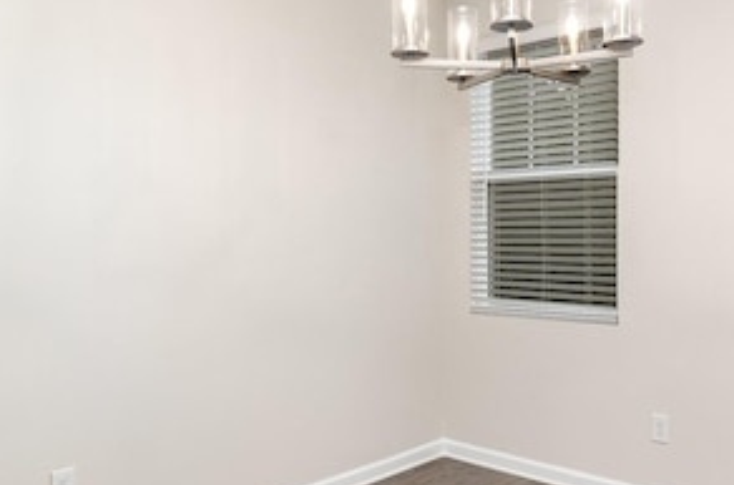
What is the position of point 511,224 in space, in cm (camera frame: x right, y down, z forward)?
(82, -10, 398)

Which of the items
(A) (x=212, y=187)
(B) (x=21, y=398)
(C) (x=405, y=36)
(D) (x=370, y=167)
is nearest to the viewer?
(C) (x=405, y=36)

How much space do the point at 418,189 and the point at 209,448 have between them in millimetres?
1750

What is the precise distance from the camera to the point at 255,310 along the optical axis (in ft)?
11.1

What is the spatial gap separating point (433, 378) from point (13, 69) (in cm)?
261

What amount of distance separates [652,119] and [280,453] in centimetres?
233

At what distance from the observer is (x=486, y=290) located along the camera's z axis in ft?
13.3

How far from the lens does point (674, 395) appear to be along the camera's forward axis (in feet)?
10.6

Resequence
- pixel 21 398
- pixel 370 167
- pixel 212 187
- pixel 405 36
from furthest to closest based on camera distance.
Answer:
1. pixel 370 167
2. pixel 212 187
3. pixel 21 398
4. pixel 405 36

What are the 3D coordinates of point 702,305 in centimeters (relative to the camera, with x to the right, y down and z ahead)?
(150, 28, 311)

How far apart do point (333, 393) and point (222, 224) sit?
1.05 meters

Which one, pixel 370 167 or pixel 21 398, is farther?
pixel 370 167

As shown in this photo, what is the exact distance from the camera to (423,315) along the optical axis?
164 inches

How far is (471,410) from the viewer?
409cm

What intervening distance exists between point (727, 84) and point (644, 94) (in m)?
0.39

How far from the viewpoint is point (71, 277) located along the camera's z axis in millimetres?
2824

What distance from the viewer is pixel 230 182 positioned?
3280 mm

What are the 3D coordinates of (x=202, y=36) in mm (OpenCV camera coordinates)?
(-676, -873, 3176)

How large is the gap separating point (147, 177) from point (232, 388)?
0.98 meters

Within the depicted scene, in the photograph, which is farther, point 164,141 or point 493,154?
point 493,154

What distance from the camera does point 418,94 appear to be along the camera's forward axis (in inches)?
161

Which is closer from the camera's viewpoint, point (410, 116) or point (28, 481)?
point (28, 481)

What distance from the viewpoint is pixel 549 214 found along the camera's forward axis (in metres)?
3.81
